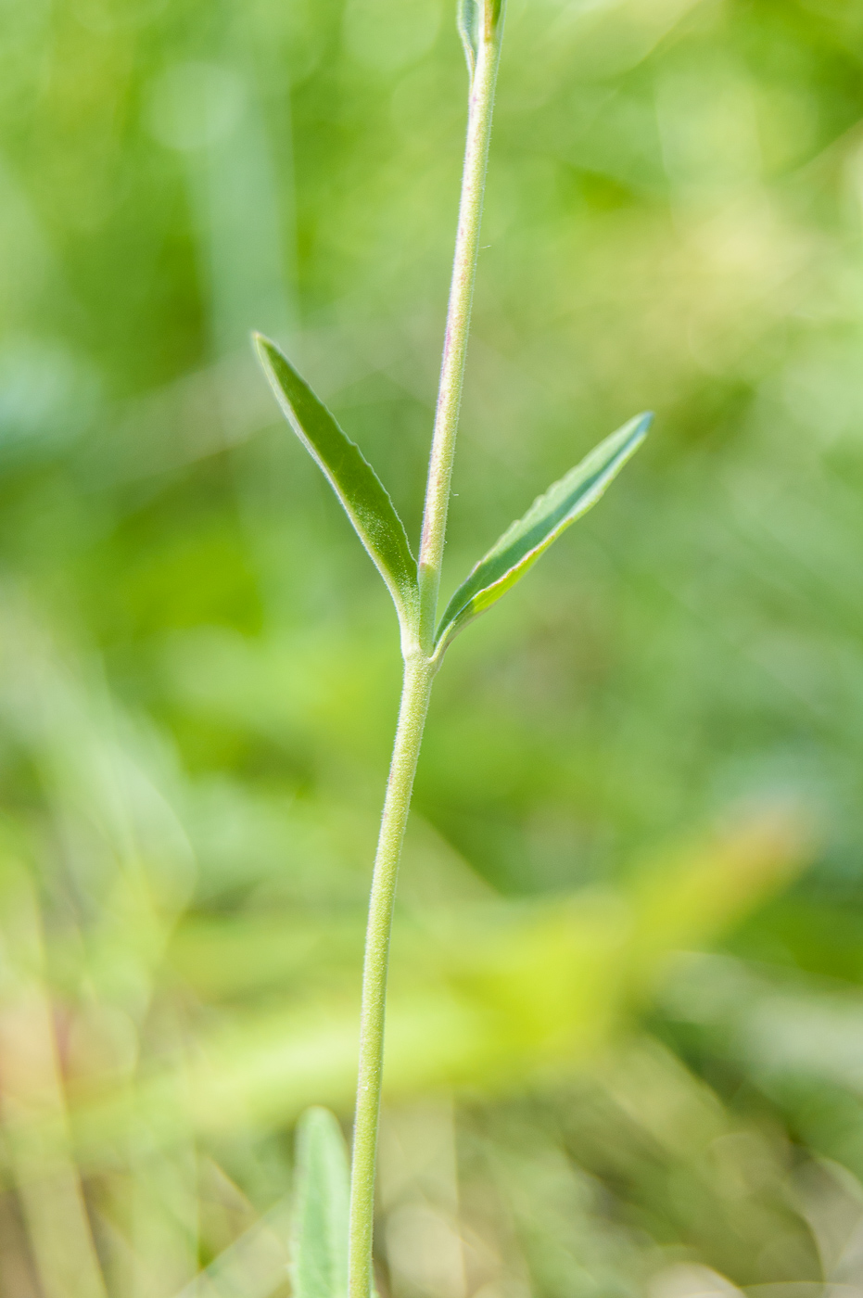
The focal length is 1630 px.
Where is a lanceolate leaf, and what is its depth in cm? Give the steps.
Position in the image: (346, 479)
Endpoints: (257, 334), (415, 617)
Size in the image = sqrt((415 - 257)^2 + (617 - 334)^2) = 324 px
Actual size ≈ 3.3 cm
Depth = focal length * actual size / size in the image = 1630 * 3.3 / 324 = 16.6 cm
